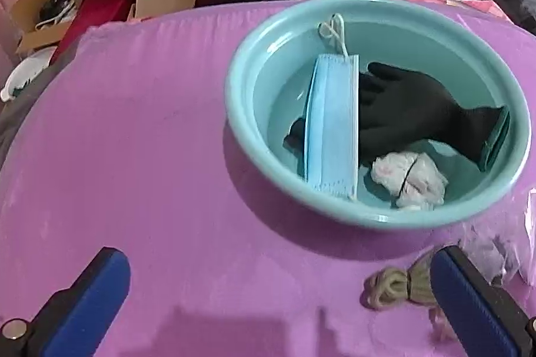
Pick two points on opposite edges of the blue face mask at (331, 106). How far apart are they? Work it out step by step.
Real span ≈ 5.1 cm
Endpoints: (307, 106), (358, 107)
Span in pixels = √((358 − 307)² + (107 − 106)²) = 51 px
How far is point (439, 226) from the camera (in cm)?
21.4
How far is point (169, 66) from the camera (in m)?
0.449
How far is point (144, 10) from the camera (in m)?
1.047
